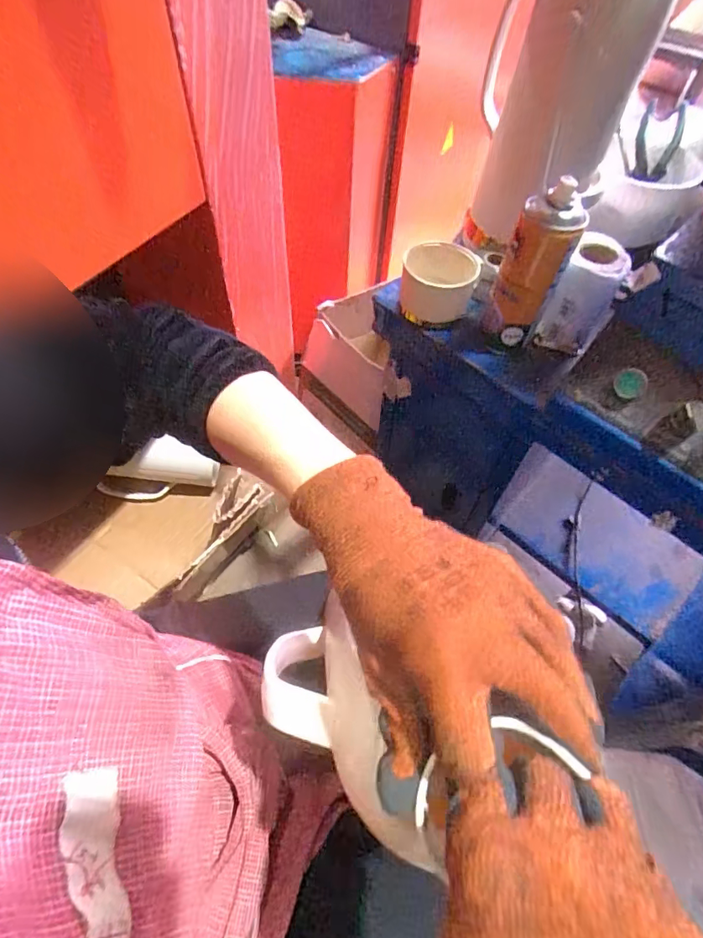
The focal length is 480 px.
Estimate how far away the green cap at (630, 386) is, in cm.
47.2
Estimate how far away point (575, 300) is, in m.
0.546
